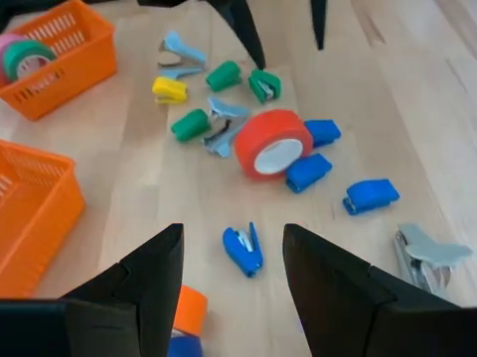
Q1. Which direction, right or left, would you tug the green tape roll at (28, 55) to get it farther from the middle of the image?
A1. Left.

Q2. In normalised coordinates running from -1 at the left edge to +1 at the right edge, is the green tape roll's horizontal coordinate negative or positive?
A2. Negative.

